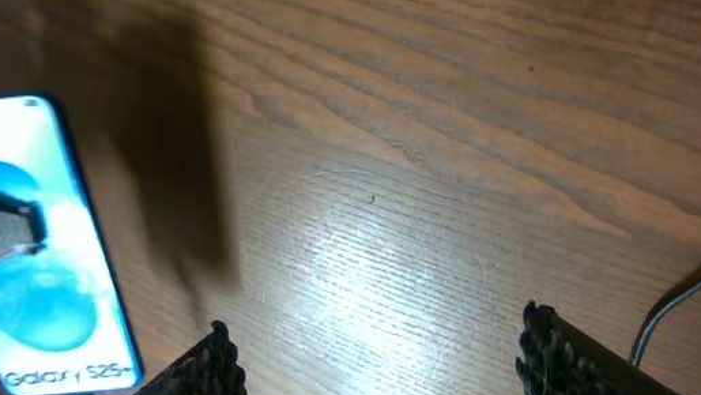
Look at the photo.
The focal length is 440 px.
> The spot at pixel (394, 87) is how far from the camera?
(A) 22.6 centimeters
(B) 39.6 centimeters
(A) 22.6 centimeters
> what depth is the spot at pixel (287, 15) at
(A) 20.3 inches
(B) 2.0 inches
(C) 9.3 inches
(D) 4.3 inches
(C) 9.3 inches
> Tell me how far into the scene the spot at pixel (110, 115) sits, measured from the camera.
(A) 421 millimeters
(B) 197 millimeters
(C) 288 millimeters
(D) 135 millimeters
(C) 288 millimeters
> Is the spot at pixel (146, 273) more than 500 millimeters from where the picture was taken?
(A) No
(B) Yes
(A) No
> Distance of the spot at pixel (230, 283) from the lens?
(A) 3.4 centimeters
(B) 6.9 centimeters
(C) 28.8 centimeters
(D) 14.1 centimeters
(C) 28.8 centimeters
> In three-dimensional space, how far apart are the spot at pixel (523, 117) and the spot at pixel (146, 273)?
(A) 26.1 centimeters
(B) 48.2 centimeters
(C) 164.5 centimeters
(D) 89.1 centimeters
(A) 26.1 centimeters
